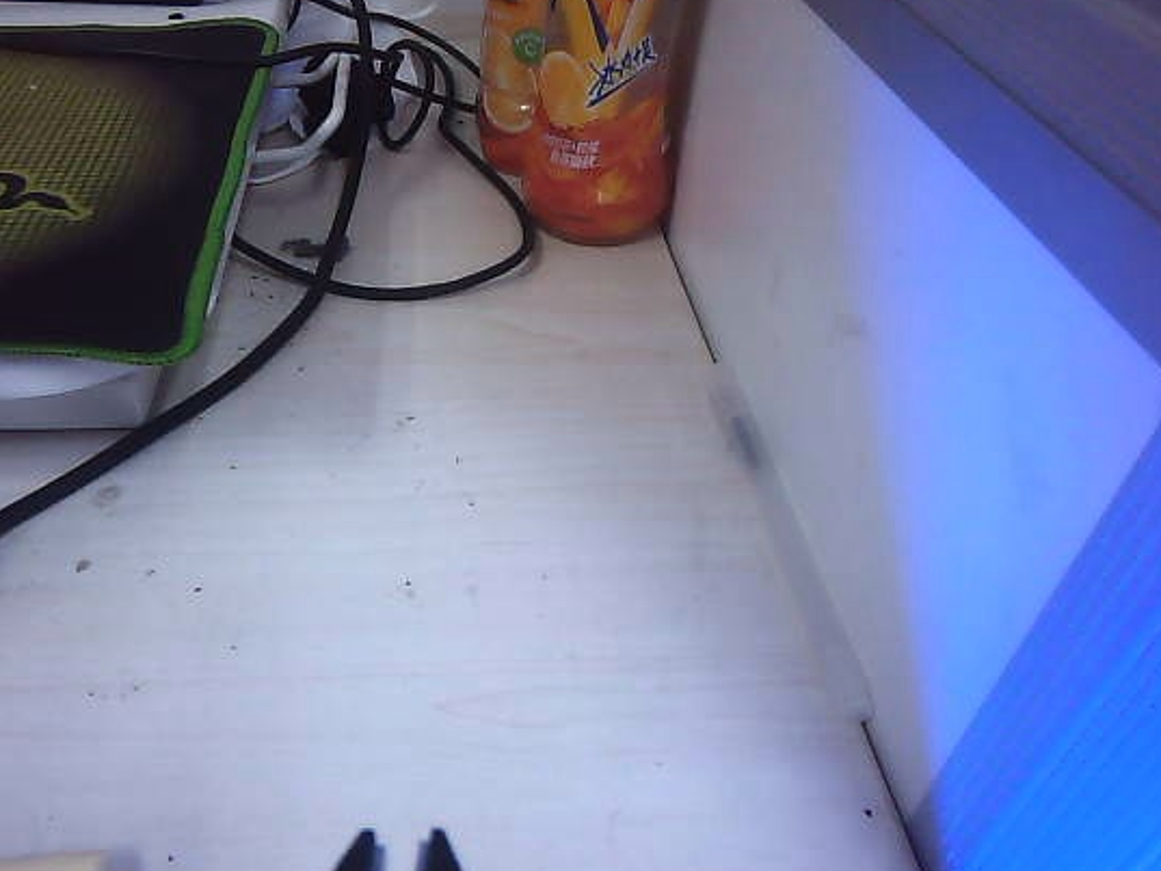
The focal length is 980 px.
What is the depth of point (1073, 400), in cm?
18.0
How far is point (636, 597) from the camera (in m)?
0.29
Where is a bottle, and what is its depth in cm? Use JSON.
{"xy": [597, 182], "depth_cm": 42.4}
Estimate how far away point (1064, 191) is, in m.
0.18
